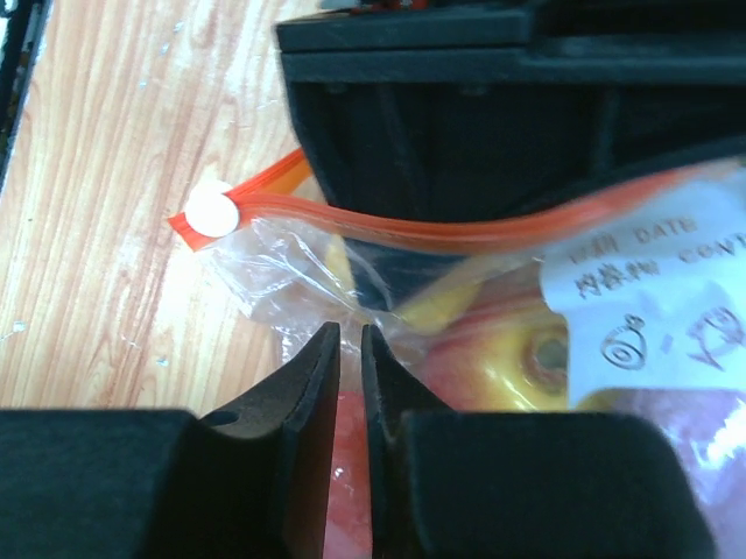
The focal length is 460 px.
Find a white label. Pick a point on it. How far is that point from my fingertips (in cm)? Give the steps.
Where the fingertips would meet: at (350, 336), depth ~ 14.9 cm
White label: at (648, 285), depth ~ 9.7 cm
Forward = object depth - fingertip depth = 9.7 - 14.9 = -5.2 cm
Right of the fingertips ~ 6.7 cm
Down from the fingertips ~ -1.8 cm
Straight-line distance = sqrt(forward**2 + right**2 + down**2) = sqrt((-5.2)**2 + 6.7**2 + (-1.8)**2) = 8.7 cm
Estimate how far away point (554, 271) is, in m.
0.11
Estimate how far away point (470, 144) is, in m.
0.10
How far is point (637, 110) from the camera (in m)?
0.08
